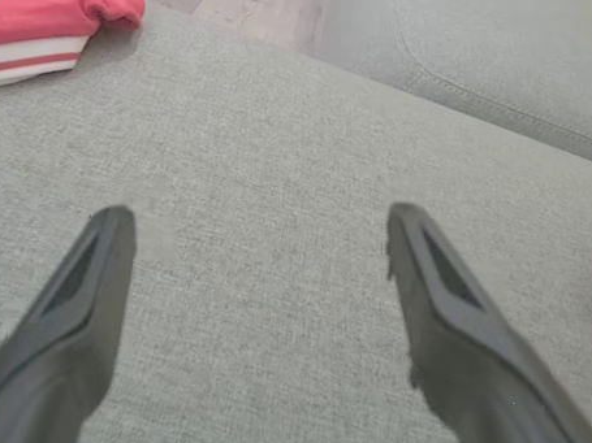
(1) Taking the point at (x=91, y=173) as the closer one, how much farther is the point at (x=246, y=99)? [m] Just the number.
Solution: 0.093
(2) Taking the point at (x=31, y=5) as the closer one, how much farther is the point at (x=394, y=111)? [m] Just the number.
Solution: 0.131
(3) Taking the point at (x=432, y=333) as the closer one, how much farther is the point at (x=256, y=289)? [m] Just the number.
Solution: 0.161
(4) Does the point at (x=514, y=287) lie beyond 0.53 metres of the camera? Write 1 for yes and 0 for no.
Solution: 0
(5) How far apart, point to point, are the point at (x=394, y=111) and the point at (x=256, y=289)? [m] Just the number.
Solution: 0.214
